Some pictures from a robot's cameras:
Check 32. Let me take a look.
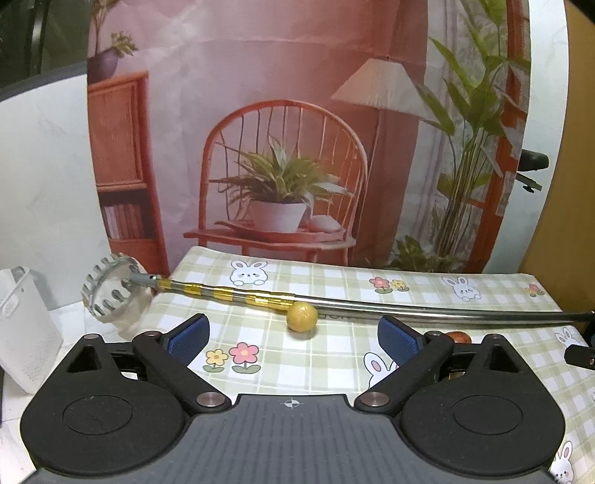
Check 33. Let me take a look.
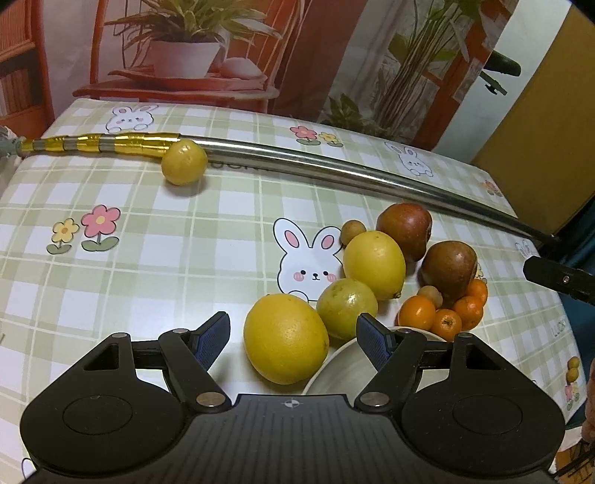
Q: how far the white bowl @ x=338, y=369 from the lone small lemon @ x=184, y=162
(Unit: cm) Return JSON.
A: {"result_cm": 21.7}
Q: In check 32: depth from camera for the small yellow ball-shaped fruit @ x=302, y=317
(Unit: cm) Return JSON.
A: {"result_cm": 38.6}
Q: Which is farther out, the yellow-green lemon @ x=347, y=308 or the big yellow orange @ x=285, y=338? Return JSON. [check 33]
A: {"result": "yellow-green lemon"}
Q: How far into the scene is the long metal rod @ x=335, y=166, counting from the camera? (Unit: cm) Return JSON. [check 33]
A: {"result_cm": 30.8}
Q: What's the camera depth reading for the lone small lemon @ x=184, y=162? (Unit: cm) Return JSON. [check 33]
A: {"result_cm": 23.3}
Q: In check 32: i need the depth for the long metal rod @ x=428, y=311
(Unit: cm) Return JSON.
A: {"result_cm": 41.9}
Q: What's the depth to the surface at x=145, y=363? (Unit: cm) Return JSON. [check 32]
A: {"result_cm": 7.5}
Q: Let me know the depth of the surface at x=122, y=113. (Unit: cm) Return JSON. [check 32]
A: {"result_cm": 54.4}
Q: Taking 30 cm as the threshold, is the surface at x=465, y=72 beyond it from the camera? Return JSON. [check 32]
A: {"result": true}
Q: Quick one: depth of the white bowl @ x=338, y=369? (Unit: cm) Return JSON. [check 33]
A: {"result_cm": 18.1}
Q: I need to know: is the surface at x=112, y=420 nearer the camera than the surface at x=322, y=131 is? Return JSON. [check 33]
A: {"result": true}
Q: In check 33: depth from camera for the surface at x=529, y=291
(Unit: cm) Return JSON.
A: {"result_cm": 34.2}
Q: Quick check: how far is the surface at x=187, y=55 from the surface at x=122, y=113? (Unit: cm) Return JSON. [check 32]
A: {"result_cm": 22.2}
